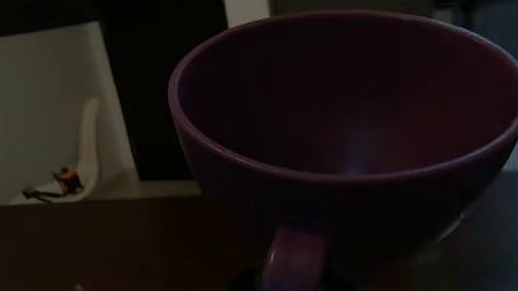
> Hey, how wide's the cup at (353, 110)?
~7.9 cm
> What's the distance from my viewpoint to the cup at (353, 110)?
~16.8 cm
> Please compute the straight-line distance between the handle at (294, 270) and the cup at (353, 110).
~8.8 cm
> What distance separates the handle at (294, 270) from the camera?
~9.9 cm
